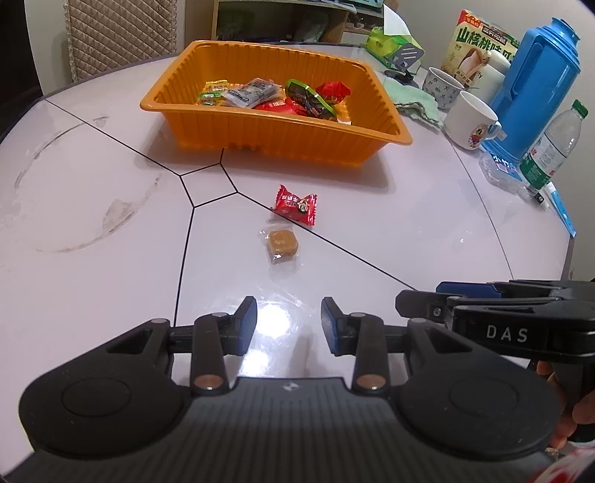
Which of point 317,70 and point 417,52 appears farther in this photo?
point 417,52

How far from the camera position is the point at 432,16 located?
0.831 meters

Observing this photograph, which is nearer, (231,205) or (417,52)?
(231,205)

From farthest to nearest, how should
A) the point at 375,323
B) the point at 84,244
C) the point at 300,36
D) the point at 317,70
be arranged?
1. the point at 300,36
2. the point at 317,70
3. the point at 84,244
4. the point at 375,323

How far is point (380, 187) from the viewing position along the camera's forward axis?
0.307 metres

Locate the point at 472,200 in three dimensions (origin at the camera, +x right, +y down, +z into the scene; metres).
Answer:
(0.262, -0.050, 0.337)

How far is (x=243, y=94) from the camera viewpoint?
0.319 m

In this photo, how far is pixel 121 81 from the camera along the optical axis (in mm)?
354

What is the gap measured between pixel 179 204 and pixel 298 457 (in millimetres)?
241

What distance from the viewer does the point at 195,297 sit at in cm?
20.0

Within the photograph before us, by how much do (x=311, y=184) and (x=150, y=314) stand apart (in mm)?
198

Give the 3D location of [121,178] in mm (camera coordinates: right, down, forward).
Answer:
(-177, -59, 247)

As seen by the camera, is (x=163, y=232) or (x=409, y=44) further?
(x=409, y=44)

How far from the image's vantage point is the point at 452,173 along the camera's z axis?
36.2 cm

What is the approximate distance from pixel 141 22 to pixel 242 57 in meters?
0.771

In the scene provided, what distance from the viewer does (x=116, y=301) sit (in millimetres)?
183

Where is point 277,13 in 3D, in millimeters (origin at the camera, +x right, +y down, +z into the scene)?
(-71, -1151, 1096)

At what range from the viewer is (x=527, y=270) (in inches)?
11.37

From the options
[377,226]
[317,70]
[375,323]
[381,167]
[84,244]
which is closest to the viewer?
[375,323]

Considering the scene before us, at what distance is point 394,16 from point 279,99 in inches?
18.57

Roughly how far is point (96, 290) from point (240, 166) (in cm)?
18.7

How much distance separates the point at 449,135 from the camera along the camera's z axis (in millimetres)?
418

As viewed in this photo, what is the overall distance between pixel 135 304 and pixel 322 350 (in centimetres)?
14.8
